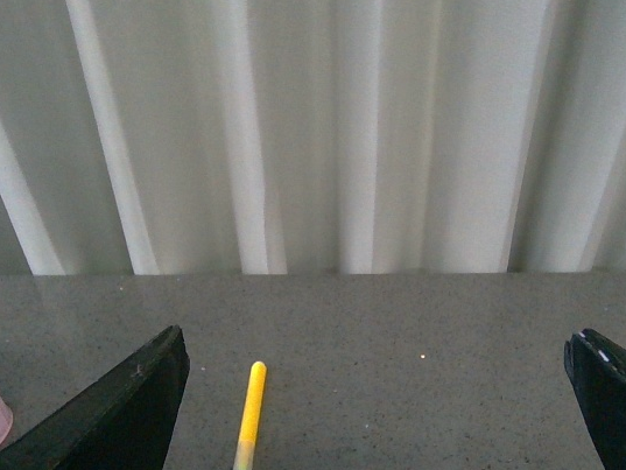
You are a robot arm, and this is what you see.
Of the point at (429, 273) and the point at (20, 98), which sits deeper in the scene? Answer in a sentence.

Of the point at (429, 273) and the point at (20, 98), the more remote from the camera is the point at (429, 273).

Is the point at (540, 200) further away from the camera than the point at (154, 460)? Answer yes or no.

Yes

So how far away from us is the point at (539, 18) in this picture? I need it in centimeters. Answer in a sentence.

In camera coordinates, the point at (539, 18) has a depth of 46.0 cm.

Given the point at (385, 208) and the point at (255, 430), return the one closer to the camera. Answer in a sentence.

Comparing how far the point at (385, 208) and the point at (255, 430) are from the camera, the nearer is the point at (255, 430).

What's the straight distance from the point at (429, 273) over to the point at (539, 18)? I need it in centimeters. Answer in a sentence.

The distance separating the point at (429, 273) and the point at (539, 18) is roughly 37.1 cm.

